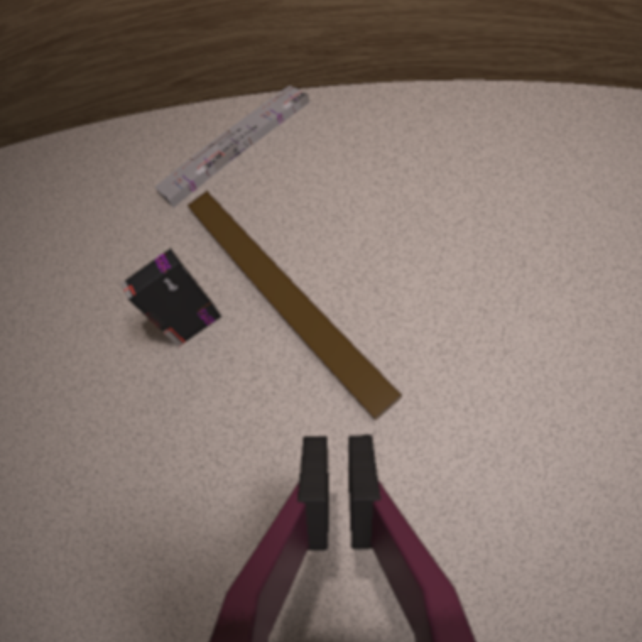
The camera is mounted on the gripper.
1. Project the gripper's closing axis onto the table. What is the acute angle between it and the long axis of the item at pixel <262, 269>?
Around 51°
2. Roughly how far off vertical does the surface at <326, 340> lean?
Around 90°
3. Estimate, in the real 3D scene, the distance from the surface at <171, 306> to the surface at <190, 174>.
Around 17 cm
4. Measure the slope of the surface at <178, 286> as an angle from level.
Around 90°
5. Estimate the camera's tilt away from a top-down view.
Around 27°
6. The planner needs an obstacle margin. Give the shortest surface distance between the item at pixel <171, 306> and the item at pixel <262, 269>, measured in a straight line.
Around 3 cm
